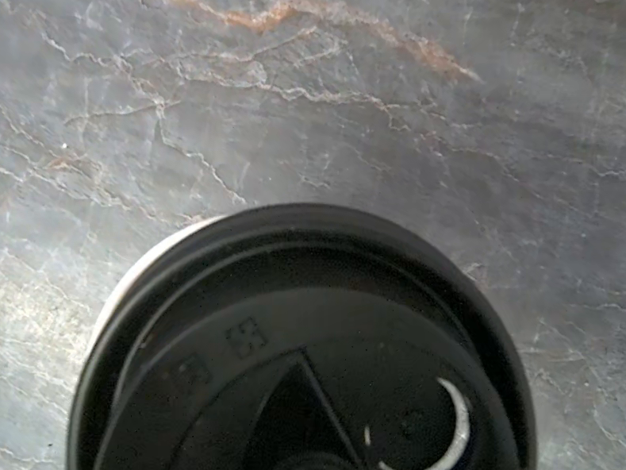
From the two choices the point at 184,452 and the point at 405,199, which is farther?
the point at 405,199

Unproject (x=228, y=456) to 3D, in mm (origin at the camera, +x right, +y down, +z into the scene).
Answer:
(-13, 32, 86)

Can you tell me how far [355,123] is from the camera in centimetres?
24.6

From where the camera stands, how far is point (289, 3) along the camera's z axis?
0.803 ft

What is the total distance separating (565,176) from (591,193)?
0.014m

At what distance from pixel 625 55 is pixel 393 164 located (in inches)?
4.62

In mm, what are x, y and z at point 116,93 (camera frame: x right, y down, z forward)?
(-92, -63, 245)

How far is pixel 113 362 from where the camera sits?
9.6 cm

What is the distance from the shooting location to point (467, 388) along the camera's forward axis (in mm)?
86

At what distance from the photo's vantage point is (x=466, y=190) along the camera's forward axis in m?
0.248

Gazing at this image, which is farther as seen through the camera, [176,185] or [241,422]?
[176,185]

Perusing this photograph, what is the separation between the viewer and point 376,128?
0.809 ft

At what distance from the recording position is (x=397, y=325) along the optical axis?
84 millimetres

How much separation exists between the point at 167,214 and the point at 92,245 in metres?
0.037

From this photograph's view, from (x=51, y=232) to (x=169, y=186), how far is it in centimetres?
5.8

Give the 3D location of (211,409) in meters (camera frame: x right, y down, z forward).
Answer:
(-0.016, 0.025, 0.084)

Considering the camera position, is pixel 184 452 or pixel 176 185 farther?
pixel 176 185

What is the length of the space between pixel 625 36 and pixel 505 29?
0.184ft

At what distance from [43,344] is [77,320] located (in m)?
0.019

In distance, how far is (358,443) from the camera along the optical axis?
0.088 m

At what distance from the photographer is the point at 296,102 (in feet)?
0.807
